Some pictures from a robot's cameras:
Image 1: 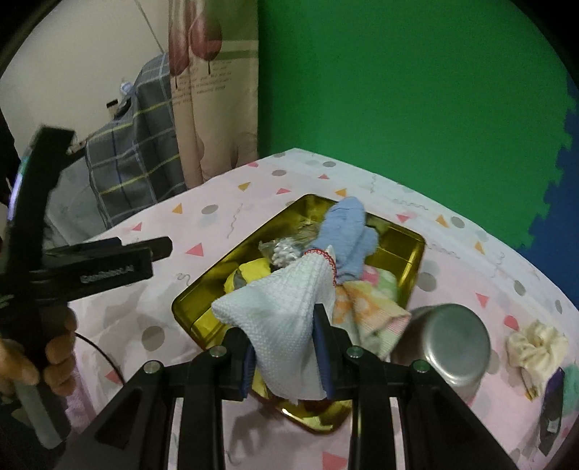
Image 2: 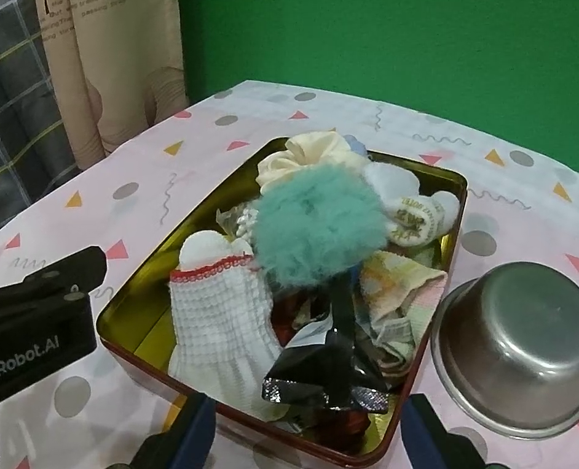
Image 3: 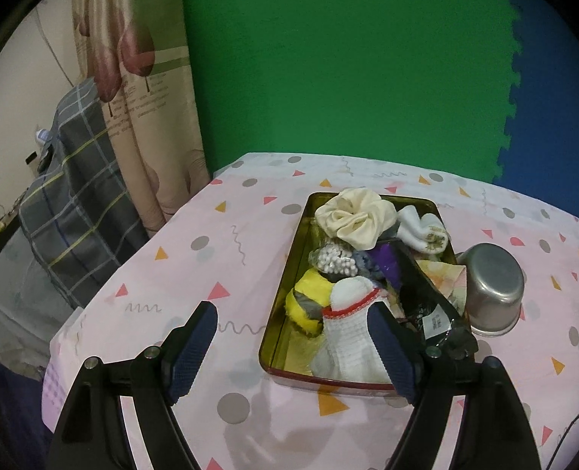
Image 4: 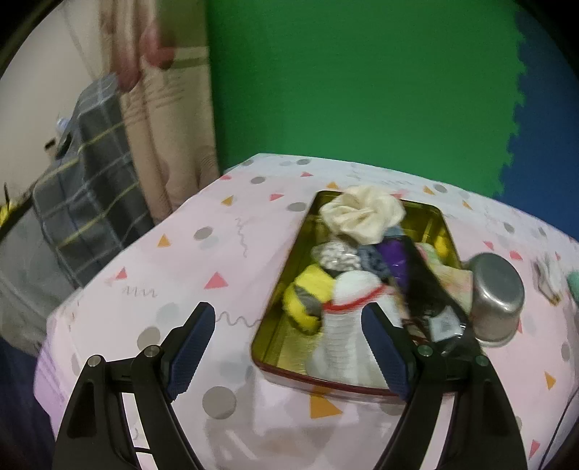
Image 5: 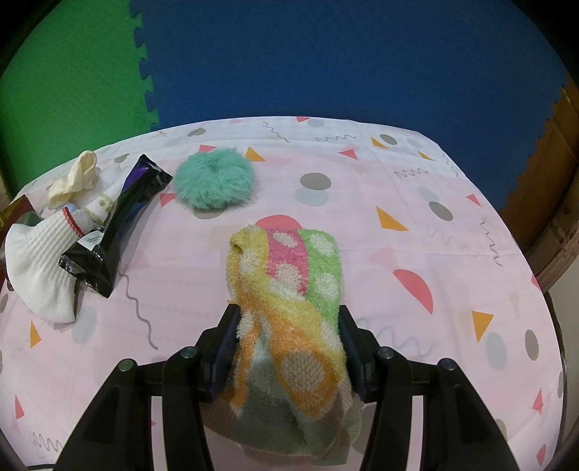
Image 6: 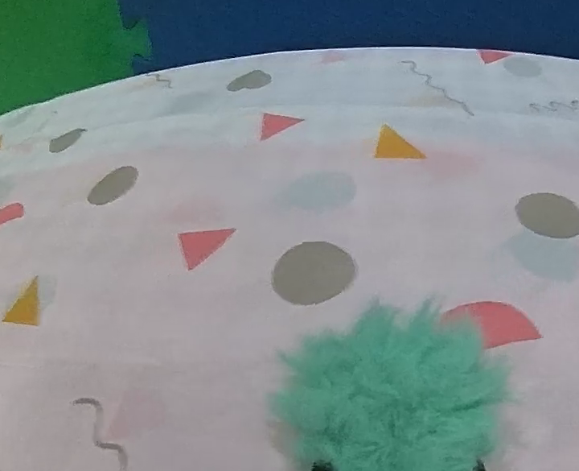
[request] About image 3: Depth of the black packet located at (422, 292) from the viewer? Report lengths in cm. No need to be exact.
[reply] 16cm
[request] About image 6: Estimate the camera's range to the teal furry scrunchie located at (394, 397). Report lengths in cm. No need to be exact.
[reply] 11cm
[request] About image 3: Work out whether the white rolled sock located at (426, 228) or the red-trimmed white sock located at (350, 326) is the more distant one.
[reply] the white rolled sock
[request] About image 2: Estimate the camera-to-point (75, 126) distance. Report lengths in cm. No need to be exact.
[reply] 52cm
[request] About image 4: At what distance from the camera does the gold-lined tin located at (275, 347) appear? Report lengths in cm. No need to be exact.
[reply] 18cm
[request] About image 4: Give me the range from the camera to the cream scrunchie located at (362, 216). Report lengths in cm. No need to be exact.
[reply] 21cm
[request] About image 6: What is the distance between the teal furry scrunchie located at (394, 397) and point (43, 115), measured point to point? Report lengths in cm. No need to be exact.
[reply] 40cm
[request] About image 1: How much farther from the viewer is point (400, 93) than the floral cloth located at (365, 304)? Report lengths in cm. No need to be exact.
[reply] 15cm
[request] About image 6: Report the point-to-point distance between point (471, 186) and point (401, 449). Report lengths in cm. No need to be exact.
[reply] 14cm
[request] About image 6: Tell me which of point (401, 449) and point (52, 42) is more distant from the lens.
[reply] point (52, 42)
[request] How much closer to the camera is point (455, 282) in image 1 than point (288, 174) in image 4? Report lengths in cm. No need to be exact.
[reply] 22cm
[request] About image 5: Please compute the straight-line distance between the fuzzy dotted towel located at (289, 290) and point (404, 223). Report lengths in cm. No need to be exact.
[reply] 14cm
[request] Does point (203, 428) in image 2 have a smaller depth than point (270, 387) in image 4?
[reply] yes
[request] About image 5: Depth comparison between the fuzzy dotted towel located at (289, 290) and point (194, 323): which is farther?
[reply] point (194, 323)
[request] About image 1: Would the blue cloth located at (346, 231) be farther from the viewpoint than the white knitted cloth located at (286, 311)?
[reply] yes
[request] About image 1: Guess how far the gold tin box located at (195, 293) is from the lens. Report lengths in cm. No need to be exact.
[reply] 20cm
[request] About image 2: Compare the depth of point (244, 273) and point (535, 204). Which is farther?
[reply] point (535, 204)
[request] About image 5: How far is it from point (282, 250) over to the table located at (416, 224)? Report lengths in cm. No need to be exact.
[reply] 14cm
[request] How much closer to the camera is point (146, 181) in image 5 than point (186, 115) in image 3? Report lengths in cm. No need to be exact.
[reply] 31cm
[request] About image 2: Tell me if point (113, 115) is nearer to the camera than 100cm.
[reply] yes
